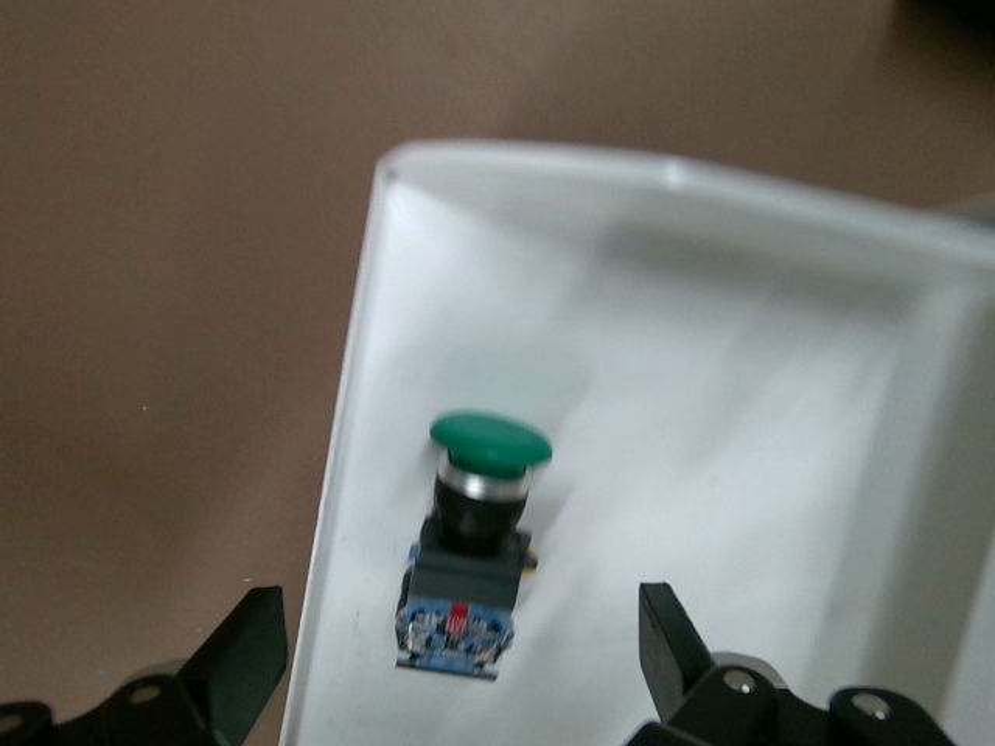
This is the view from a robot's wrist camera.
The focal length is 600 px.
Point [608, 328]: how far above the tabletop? Point [608, 328] is 1.1 inches above the tabletop.
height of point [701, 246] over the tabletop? Point [701, 246] is 1.3 inches above the tabletop.
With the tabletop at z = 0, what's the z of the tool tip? The tool tip's height over the tabletop is 5.0 inches.
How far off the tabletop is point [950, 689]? Measured up from the tabletop, point [950, 689] is at 3.6 inches.
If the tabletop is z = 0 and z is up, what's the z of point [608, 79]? Measured up from the tabletop, point [608, 79] is at 0.0 inches.
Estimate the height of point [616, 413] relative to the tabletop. Measured up from the tabletop, point [616, 413] is at 1.1 inches.
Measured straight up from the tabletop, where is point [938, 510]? Measured up from the tabletop, point [938, 510] is at 2.7 inches.
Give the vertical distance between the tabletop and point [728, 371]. Point [728, 371] is 1.3 inches above the tabletop.
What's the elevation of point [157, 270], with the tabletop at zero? Point [157, 270] is 0.0 inches above the tabletop.
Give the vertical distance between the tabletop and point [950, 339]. Relative to the tabletop, the height of point [950, 339] is 2.3 inches.
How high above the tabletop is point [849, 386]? Point [849, 386] is 1.7 inches above the tabletop.
